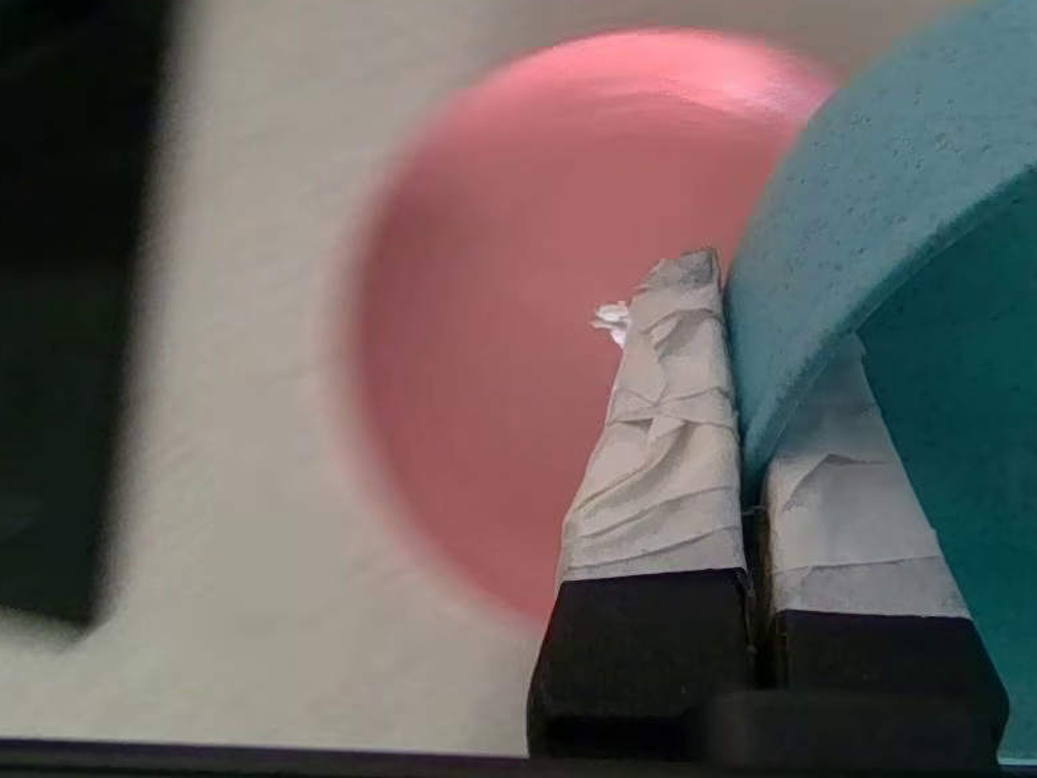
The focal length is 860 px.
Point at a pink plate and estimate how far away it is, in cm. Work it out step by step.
Position in the image: (588, 167)
Opposite edges: (403, 518), (666, 31)
Apparent span = √((666 − 403)² + (518 − 31)²) = 553 px
Physical span ≈ 18.0 cm
Depth = focal length × physical span / apparent span = 860 × 18.0 / 553 = 28.0 cm
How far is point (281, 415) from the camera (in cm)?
31.2
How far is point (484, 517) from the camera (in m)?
0.296
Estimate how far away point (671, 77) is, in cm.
28.3
